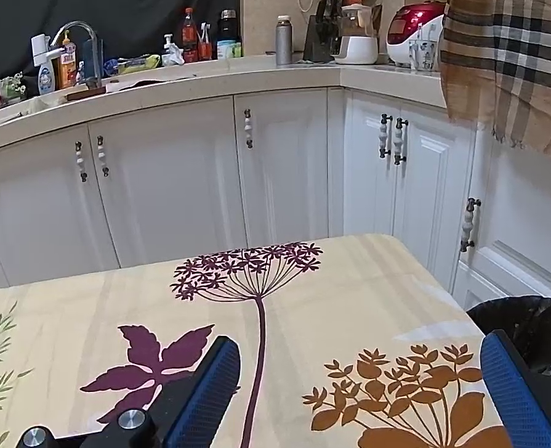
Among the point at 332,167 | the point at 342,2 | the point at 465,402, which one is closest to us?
the point at 465,402

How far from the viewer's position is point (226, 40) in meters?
1.519

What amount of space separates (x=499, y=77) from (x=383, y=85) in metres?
0.413

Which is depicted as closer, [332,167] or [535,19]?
[535,19]

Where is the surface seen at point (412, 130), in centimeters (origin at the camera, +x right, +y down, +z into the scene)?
(31.7, -22.5, 83.3)

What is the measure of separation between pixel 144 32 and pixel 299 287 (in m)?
1.497

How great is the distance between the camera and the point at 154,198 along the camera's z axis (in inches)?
43.85

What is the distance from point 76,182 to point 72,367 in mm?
868

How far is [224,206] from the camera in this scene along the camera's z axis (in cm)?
119.4

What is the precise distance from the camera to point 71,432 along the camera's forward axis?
0.740 feet

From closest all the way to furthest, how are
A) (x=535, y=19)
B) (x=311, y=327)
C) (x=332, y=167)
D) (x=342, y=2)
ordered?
1. (x=311, y=327)
2. (x=535, y=19)
3. (x=332, y=167)
4. (x=342, y=2)

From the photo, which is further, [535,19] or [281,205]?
[281,205]

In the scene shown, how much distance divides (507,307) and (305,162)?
0.877m

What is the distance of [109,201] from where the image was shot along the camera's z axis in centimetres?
107.0

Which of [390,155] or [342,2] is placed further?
[342,2]

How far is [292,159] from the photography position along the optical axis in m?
1.193

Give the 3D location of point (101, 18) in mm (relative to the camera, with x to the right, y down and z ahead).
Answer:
(-804, -873, 1338)

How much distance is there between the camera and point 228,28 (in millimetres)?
1500

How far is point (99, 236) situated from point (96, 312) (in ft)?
2.710

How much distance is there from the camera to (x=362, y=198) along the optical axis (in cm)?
115.9

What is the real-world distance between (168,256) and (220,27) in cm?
100.1

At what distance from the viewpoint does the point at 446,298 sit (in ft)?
1.061

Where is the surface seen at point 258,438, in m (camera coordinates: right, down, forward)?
(-0.018, 0.140, 0.221)
